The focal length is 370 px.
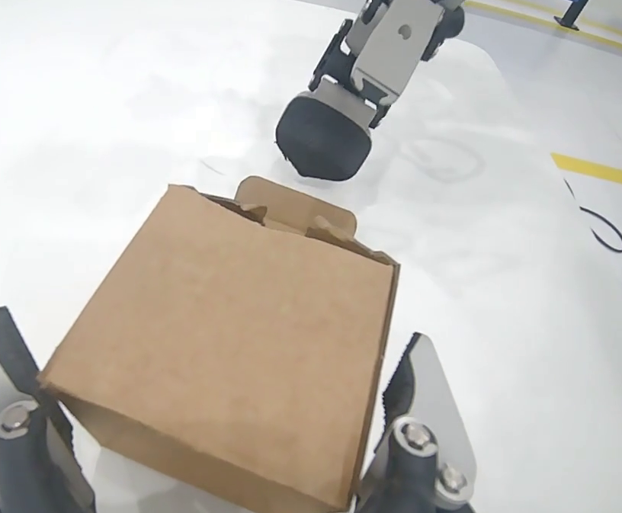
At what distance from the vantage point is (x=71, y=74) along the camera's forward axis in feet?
0.945

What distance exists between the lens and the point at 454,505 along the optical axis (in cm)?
7.8

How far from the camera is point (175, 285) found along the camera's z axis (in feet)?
0.320

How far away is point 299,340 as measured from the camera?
9.8 centimetres

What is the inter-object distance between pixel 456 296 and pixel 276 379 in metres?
0.183

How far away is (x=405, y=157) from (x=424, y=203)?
5.2cm

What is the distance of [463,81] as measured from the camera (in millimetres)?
451

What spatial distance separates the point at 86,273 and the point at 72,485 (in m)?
0.143

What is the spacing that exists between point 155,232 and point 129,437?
0.063m

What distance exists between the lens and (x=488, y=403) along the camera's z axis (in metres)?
0.201

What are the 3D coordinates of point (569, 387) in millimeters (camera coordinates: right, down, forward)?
(144, 73, 224)

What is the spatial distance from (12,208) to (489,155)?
1.225 feet

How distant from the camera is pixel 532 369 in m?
0.224

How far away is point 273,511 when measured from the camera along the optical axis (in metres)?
0.113

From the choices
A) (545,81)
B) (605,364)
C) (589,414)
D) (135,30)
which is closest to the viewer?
(589,414)

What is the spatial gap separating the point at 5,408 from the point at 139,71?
32.6 centimetres

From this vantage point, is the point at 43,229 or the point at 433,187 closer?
the point at 43,229

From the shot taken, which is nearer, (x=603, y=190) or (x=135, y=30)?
(x=135, y=30)

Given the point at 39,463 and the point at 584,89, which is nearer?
the point at 39,463

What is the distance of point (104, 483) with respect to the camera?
120mm

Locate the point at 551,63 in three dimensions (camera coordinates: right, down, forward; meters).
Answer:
(1.278, -1.026, 2.368)

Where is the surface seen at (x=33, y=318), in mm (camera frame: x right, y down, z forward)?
(-136, 28, 153)

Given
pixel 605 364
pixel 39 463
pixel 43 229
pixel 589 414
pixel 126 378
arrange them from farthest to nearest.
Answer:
pixel 605 364 > pixel 589 414 > pixel 43 229 > pixel 126 378 > pixel 39 463
